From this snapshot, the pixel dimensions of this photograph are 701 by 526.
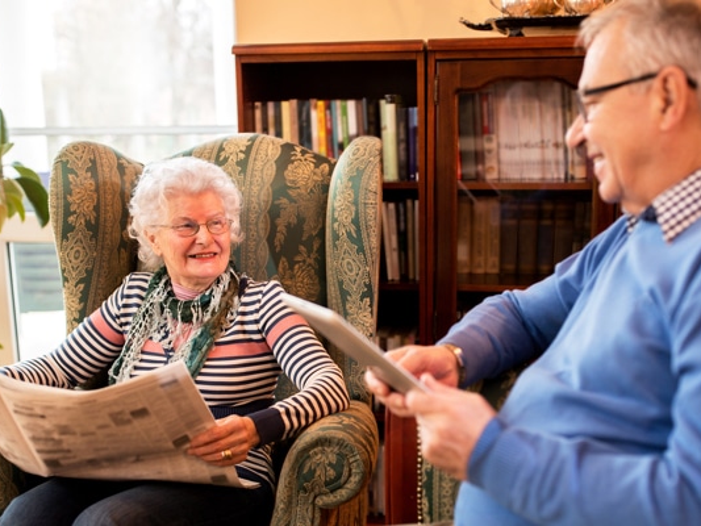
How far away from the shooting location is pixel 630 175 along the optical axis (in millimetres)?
1057

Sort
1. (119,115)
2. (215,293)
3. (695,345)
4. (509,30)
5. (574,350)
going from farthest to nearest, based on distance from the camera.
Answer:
(119,115) → (509,30) → (215,293) → (574,350) → (695,345)

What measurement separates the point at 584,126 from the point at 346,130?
136cm

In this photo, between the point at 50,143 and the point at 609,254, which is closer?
the point at 609,254

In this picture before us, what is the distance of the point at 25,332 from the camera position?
3.14 meters

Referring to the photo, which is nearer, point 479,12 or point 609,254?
point 609,254

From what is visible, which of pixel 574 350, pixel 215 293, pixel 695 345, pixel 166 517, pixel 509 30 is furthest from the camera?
pixel 509 30

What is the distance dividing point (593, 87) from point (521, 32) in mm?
1284

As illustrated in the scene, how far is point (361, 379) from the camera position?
72.1 inches

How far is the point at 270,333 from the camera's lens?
167 cm

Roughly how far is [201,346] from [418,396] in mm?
716

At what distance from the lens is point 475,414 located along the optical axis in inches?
39.6

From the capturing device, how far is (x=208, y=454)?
1420mm

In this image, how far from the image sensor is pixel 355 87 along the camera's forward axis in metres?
2.66

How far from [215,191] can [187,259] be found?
0.48 feet

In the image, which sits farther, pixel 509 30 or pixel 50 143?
pixel 50 143

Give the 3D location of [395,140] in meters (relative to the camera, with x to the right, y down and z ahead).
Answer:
(0.12, -0.33, 2.40)

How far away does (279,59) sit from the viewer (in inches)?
91.7

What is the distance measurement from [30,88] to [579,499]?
2524mm

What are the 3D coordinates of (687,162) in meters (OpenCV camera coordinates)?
(0.38, -0.11, 1.02)

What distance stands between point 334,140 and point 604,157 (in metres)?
1.40

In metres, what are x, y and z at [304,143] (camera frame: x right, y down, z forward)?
(-0.12, -0.32, 2.44)

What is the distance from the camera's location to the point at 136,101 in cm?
291
